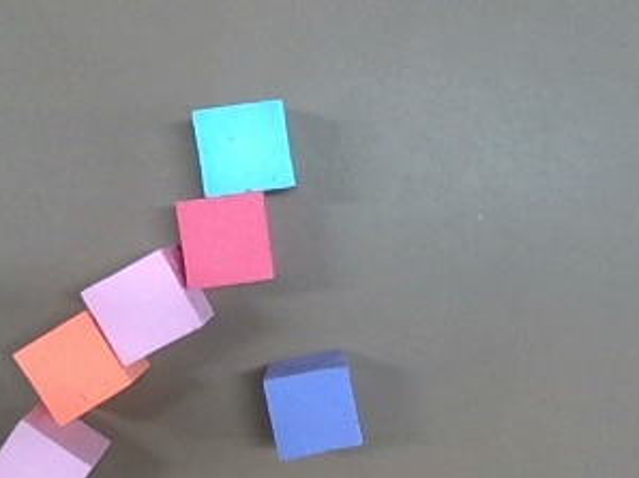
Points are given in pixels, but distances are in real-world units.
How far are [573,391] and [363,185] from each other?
224mm

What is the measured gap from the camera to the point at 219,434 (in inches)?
24.73

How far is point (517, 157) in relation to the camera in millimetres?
615

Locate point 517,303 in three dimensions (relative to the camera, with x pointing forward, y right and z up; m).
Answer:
(0.620, 0.149, -0.049)

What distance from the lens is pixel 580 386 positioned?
62.3 cm

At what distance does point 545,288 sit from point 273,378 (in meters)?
0.22

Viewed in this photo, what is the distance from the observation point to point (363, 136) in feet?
2.02

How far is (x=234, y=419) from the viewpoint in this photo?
0.63 metres

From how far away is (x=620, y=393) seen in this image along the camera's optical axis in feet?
2.04

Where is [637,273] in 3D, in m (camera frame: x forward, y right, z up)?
(0.619, 0.239, -0.026)

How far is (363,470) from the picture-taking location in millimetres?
628

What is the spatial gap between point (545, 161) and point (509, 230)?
57 mm

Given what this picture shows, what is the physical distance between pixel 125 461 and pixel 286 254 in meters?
0.20

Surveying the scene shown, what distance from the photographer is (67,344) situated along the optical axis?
566 mm

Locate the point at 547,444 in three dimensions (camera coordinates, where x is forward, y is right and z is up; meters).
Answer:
(0.625, 0.175, -0.158)

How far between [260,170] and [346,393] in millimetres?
162

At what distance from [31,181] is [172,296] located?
0.15 meters

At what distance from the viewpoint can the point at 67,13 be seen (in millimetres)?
613
